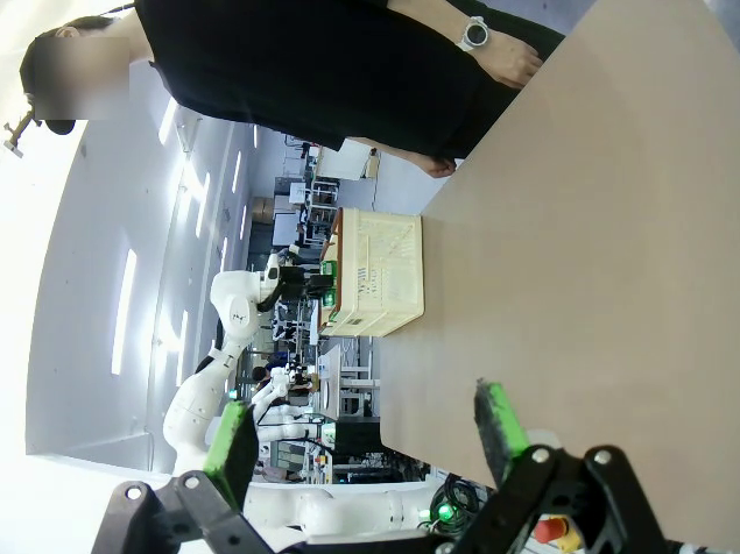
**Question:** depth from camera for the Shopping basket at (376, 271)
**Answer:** About 96.2 centimetres

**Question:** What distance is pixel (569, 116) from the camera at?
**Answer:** About 48.4 centimetres

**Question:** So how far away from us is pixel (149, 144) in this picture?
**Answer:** About 337.2 centimetres

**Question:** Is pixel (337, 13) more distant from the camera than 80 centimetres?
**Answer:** No

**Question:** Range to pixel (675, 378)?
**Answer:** About 30.3 centimetres

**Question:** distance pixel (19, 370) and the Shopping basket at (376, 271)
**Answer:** About 215.1 centimetres

